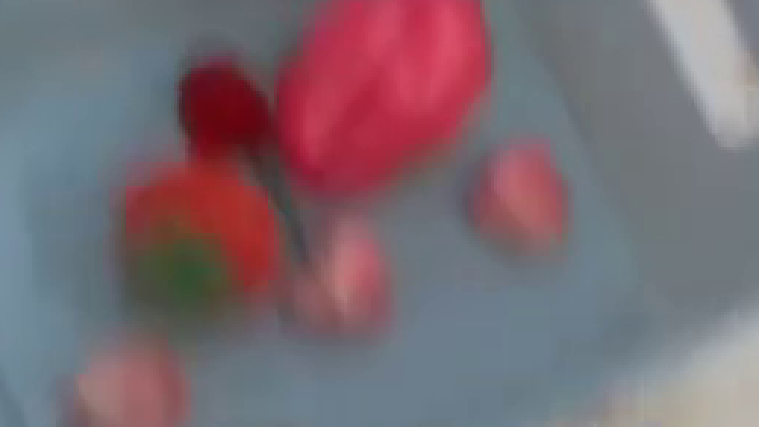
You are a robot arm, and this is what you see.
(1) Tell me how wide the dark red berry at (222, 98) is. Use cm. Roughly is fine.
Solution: Roughly 2 cm.
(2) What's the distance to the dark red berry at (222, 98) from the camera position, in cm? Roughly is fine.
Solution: Roughly 23 cm.
